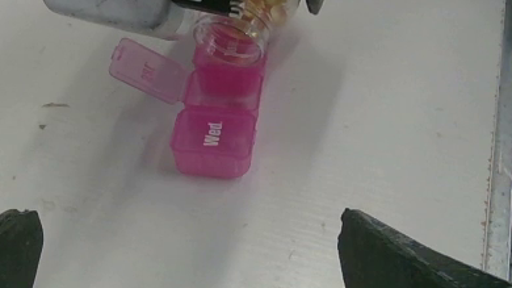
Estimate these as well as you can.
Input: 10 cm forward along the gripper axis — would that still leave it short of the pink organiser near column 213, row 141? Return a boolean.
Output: false
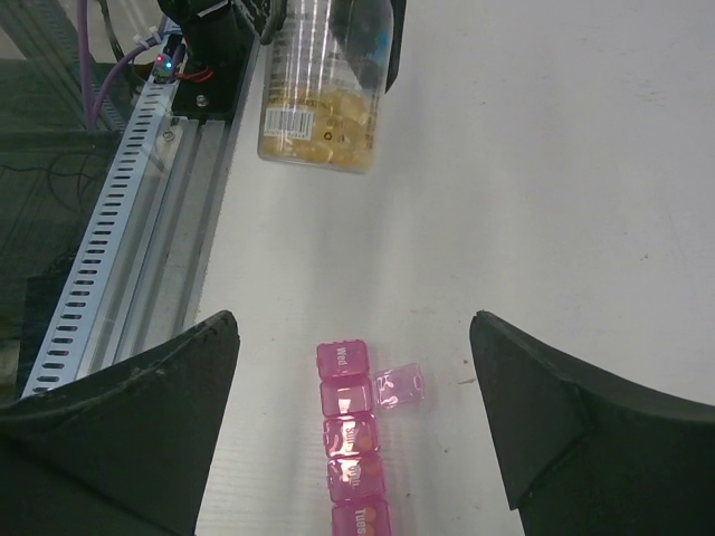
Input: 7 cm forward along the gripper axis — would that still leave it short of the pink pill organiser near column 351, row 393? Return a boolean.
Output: false
